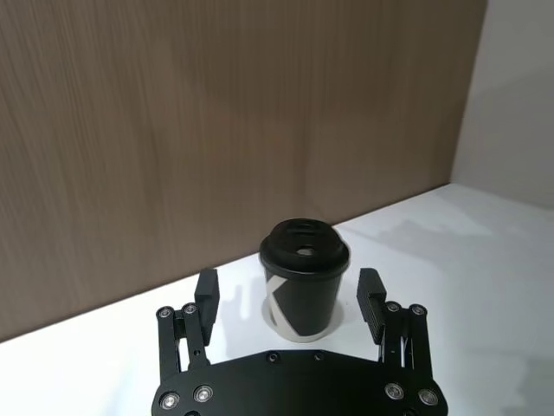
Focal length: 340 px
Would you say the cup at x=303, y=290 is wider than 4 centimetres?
yes
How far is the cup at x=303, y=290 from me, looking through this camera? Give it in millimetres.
Roughly 305 millimetres.
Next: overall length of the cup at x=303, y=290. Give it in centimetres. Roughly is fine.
Estimated 12 centimetres.
